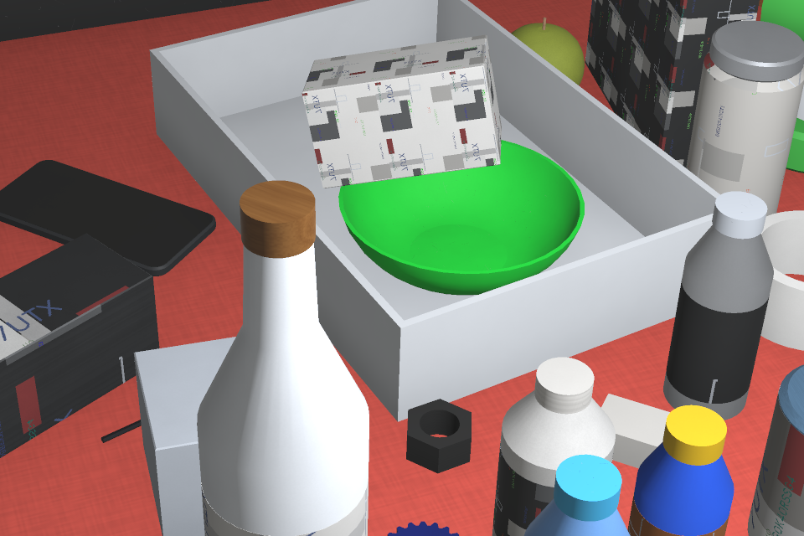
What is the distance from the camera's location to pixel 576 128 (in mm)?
1140

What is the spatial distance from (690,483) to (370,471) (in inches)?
8.78

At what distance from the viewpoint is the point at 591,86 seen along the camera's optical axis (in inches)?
50.36

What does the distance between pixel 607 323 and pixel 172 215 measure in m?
0.326

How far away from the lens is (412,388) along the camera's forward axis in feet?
3.059

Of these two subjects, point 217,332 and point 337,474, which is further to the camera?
point 217,332

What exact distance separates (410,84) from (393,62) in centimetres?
3.7

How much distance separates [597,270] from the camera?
3.159 ft

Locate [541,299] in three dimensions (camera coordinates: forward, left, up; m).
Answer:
(0.950, -0.087, -0.020)

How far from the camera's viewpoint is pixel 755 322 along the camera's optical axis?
90.9cm

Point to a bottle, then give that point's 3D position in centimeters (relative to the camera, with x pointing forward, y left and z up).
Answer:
(684, 479), at (75.5, -14.0, -10.5)

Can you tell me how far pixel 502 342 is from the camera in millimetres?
954

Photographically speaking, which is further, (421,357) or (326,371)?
(421,357)

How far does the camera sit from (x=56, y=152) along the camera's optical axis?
1177 mm

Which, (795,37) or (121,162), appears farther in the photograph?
(121,162)

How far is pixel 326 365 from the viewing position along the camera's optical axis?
25.24 inches

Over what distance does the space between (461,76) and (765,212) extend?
23.1 cm

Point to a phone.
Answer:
[104,215]

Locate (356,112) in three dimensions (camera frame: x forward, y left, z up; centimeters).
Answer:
(102.0, 3.1, 10.4)
